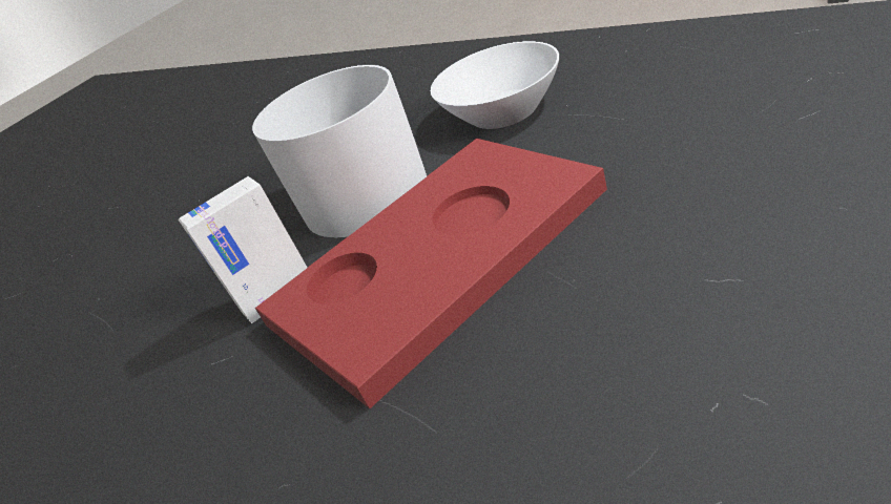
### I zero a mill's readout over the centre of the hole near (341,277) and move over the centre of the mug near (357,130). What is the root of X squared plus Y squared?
97 mm

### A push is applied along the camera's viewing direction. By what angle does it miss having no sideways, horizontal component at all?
54°

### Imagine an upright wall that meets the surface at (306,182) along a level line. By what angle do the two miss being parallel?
1°

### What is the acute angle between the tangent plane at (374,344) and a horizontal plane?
0°

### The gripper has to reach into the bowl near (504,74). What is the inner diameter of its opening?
85 mm

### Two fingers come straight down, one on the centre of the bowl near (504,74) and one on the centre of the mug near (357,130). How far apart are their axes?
115 mm

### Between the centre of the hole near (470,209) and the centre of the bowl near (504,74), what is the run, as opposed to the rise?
133 mm

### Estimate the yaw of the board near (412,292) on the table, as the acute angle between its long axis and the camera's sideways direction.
43°

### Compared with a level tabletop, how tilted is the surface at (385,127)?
89°

